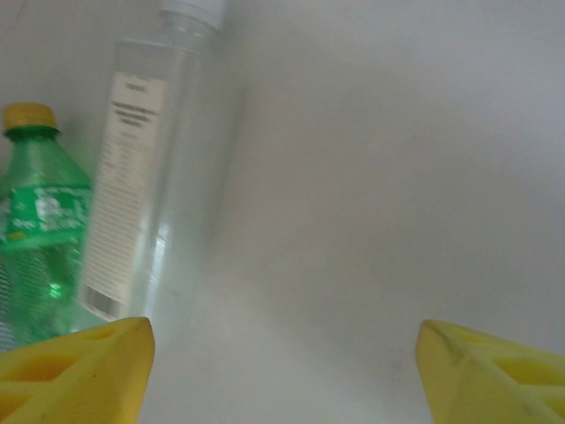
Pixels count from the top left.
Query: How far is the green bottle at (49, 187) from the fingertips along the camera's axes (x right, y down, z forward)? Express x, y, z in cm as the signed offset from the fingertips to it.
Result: [-14.4, -4.9, 11.9]
